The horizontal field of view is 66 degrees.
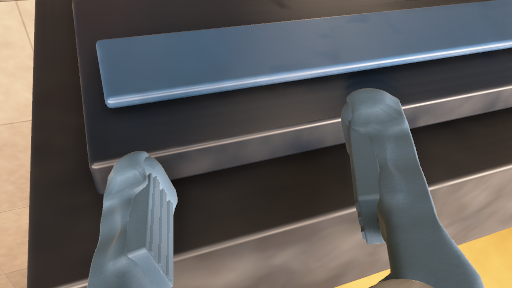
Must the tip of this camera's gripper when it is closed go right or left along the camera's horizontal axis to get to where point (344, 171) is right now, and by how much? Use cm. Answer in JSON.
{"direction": "right", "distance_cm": 3.5}

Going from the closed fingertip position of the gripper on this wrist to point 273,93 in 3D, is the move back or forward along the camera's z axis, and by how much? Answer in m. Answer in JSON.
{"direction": "forward", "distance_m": 0.031}

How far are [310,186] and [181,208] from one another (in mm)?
47

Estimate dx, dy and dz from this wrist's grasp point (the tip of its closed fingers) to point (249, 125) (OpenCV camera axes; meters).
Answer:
(-0.001, -0.009, 0.016)

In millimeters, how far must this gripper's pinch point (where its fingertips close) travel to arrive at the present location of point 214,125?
22

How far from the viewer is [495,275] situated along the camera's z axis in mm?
3415

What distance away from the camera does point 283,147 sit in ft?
0.48

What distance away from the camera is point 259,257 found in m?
0.14

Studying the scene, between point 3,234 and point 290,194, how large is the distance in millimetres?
2637

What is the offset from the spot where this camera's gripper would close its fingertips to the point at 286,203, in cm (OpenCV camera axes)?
(1.2, 1.9, 1.6)

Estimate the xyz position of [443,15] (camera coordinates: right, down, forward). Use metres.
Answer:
(0.096, -0.066, 0.201)

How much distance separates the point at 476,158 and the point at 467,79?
0.04m

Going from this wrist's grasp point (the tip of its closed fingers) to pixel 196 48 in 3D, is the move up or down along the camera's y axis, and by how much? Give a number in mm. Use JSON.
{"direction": "up", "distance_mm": 41}

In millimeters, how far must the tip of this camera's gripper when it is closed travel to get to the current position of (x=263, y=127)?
19

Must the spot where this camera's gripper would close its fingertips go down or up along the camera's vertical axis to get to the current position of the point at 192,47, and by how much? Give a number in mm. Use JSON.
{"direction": "up", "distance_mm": 41}

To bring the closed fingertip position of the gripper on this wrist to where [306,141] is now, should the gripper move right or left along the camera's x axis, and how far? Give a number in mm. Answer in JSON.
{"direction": "right", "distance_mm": 20}

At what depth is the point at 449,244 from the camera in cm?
7.1

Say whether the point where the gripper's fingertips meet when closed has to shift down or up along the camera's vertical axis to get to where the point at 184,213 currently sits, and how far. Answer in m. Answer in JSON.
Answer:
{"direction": "down", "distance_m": 0.021}

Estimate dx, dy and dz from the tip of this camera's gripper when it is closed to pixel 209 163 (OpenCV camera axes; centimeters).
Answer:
(-1.5, 0.4, 1.5)

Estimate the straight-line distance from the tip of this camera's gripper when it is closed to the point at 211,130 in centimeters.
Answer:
2.1
